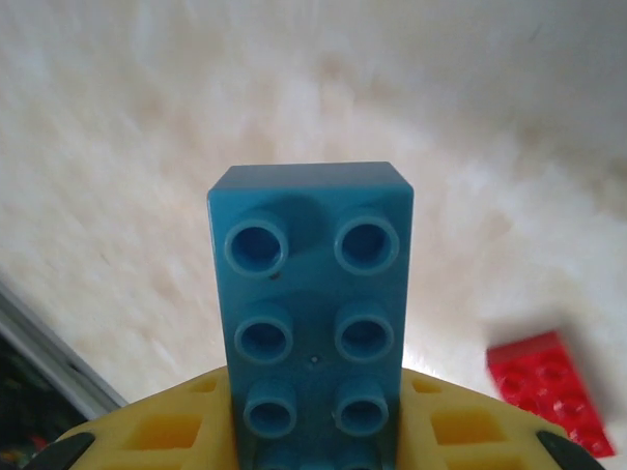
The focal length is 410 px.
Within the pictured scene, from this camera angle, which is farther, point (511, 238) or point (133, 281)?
point (133, 281)

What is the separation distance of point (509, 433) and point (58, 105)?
0.32 metres

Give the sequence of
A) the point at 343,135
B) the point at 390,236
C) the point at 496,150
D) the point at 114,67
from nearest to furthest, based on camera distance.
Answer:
1. the point at 390,236
2. the point at 496,150
3. the point at 343,135
4. the point at 114,67

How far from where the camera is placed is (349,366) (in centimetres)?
7.3

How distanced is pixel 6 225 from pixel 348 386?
1.135 ft

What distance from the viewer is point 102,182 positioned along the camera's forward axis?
10.56 inches

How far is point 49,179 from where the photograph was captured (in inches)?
11.31

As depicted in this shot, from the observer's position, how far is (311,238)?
0.217ft

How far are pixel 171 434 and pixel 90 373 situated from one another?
0.28 metres

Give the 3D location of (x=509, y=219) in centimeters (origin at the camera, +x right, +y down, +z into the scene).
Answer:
(8.7, -0.7, 18.1)

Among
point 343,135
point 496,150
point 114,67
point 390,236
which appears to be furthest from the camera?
point 114,67

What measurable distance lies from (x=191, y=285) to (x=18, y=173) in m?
0.17

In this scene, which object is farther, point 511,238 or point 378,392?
point 511,238

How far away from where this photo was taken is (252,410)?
2.89 inches

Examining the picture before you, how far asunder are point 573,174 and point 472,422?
139mm

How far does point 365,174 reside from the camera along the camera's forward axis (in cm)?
7.2

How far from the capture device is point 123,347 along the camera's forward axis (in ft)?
0.93

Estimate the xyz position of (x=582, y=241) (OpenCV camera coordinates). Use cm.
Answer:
(11.3, 0.3, 17.1)

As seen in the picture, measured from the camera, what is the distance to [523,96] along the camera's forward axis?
0.563 ft

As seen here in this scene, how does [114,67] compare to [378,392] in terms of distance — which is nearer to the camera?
[378,392]

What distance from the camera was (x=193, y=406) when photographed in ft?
0.24

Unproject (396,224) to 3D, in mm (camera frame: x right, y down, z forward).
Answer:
(13, -2, 66)

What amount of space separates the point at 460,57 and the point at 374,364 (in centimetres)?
15.6
